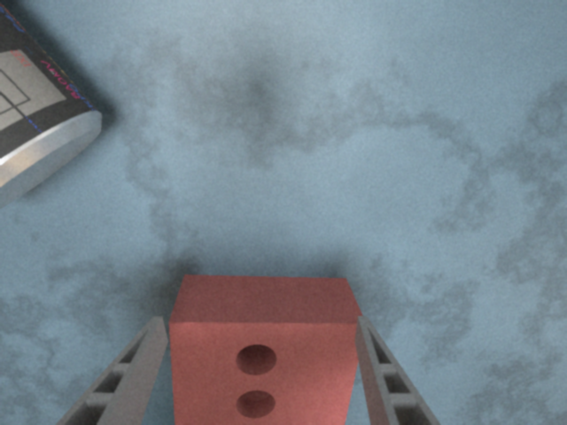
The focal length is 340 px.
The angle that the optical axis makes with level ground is 67°.
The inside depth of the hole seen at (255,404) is 10 mm.
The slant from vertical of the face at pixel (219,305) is 0°.
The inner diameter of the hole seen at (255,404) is 20 mm.
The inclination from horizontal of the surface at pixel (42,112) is 59°.
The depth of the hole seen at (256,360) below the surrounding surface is 17 mm.
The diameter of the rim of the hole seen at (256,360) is 20 mm.
